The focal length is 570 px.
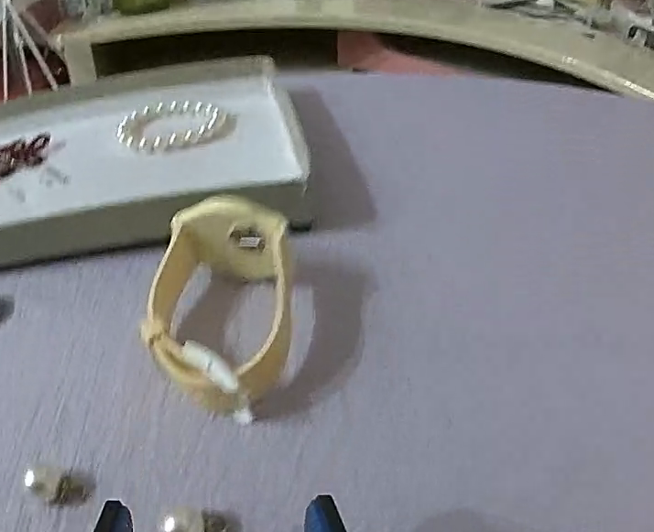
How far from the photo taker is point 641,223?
28.9cm

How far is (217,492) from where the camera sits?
15.7cm

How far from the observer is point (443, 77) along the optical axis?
17.60 inches

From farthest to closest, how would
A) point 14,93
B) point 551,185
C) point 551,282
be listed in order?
point 14,93, point 551,185, point 551,282

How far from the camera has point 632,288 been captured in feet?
0.795

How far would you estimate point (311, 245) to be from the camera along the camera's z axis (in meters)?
0.255

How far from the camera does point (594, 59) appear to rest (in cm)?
60.9

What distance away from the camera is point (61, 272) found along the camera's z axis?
0.241 metres

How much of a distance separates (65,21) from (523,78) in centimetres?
62.6

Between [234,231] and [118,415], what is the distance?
0.081 metres

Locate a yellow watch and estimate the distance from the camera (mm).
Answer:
(226, 309), 221 mm

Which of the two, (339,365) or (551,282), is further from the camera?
(551,282)

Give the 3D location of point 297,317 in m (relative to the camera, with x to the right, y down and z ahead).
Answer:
(-0.012, 0.020, 0.218)

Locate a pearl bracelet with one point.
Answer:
[173, 128]

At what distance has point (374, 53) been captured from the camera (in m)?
0.734

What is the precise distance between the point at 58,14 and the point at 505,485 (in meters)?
0.833

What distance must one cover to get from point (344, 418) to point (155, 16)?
27.43 inches

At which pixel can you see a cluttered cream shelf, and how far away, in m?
(405, 21), 0.677 m

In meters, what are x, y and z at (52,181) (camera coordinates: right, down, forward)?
(-0.160, -0.056, 0.309)

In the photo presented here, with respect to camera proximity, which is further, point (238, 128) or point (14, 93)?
point (14, 93)
